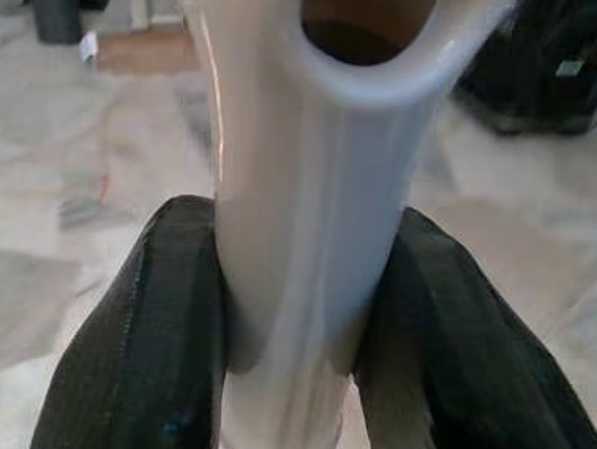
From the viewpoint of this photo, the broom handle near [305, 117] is 5.8 centimetres away.
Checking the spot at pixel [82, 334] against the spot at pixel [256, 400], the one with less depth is the spot at pixel [82, 334].
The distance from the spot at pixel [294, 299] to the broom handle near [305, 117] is 2.4 centimetres.
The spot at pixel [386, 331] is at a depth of 7.8 centimetres.
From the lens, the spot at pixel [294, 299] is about 7.3 centimetres away.
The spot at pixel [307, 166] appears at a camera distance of 6.1 centimetres.
